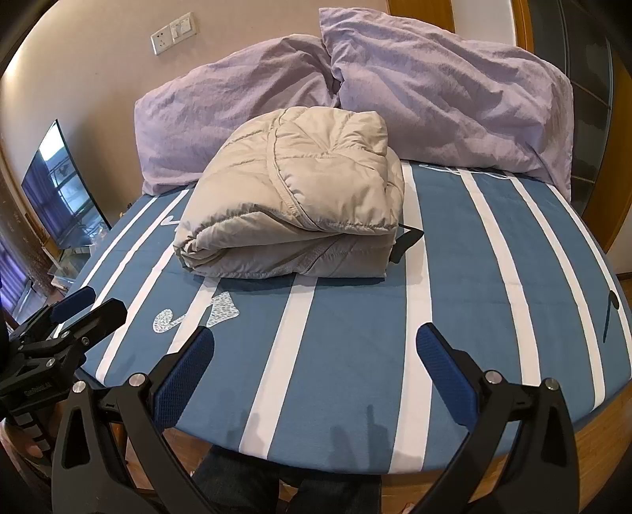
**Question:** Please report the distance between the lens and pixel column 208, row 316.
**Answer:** ~270 millimeters.

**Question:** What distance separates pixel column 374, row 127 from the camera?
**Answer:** ~291 millimeters.

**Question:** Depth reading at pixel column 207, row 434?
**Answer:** ~170 millimeters.

